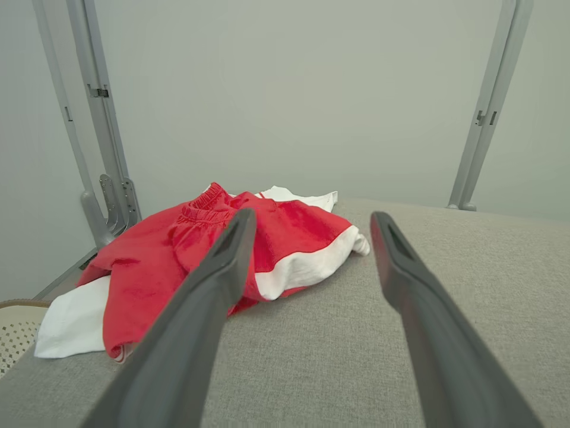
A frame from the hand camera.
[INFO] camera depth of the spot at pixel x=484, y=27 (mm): 566
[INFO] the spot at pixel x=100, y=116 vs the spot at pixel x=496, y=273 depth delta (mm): 429
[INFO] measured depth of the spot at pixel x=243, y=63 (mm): 671
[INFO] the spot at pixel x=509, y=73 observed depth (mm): 601
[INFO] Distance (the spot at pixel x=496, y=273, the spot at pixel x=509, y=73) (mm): 549
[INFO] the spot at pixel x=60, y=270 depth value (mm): 692
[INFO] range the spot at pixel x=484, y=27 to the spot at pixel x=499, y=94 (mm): 153
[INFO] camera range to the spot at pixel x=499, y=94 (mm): 625
